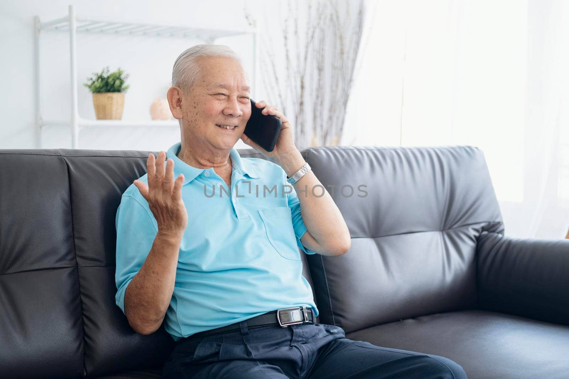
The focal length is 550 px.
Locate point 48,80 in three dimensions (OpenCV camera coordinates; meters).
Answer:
(-1.23, -0.57, 2.87)

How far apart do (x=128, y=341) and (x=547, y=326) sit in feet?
4.01

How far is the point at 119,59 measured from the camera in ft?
10.1

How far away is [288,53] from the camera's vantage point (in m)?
3.60

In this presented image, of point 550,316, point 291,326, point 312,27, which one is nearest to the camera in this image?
point 291,326

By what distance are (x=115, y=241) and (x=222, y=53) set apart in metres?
0.57

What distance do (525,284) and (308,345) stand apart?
0.88m

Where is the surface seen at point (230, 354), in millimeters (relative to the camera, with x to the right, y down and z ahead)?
(-120, 370, 1227)

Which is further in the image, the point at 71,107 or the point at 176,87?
the point at 71,107

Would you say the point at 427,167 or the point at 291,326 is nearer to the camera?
the point at 291,326

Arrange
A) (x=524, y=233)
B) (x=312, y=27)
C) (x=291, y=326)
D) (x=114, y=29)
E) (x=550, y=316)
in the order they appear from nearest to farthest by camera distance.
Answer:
(x=291, y=326) < (x=550, y=316) < (x=524, y=233) < (x=114, y=29) < (x=312, y=27)

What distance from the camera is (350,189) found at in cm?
179

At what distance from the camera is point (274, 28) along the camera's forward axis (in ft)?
11.7

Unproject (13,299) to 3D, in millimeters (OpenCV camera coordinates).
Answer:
(-631, 258, 1279)

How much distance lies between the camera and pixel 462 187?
2014 mm

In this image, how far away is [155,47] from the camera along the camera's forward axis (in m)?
3.17

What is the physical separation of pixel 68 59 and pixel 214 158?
1.83 m

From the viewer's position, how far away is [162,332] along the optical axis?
4.58ft

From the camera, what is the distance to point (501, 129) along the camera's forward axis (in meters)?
2.57

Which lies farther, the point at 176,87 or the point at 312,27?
the point at 312,27

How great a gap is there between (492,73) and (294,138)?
4.57 ft

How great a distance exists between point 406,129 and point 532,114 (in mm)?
889

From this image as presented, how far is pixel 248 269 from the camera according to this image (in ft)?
4.44
